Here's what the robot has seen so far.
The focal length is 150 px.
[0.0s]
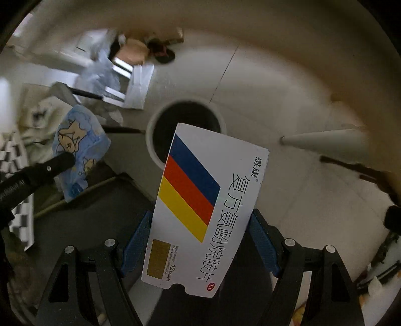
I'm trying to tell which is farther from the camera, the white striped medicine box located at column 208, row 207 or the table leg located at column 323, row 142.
The table leg
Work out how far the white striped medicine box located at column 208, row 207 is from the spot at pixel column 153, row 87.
79.4 centimetres
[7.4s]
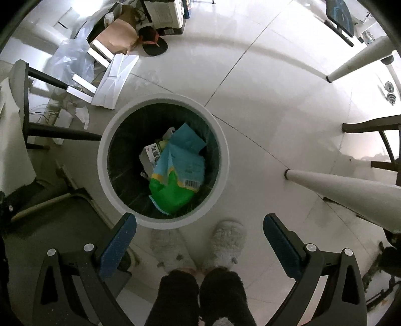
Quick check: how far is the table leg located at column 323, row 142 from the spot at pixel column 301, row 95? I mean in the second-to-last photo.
43.7 centimetres
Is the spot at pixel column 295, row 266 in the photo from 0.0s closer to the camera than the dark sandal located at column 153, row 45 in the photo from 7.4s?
Yep
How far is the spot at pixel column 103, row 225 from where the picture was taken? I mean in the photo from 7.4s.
52.8 centimetres
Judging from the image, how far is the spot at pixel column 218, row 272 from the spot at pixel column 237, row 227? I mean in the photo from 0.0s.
4.3 centimetres
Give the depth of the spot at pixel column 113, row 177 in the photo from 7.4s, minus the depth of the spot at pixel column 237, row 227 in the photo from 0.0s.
19.1 centimetres
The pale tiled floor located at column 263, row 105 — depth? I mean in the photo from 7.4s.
47.5 centimetres
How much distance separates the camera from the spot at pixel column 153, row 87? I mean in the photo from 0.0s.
70.6 centimetres
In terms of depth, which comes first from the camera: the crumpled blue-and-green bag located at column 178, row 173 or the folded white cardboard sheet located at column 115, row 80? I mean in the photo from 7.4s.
The crumpled blue-and-green bag
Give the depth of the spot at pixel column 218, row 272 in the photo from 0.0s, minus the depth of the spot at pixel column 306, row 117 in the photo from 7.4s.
-35.7 centimetres
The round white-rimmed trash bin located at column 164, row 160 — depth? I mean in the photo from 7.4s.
27.1 centimetres
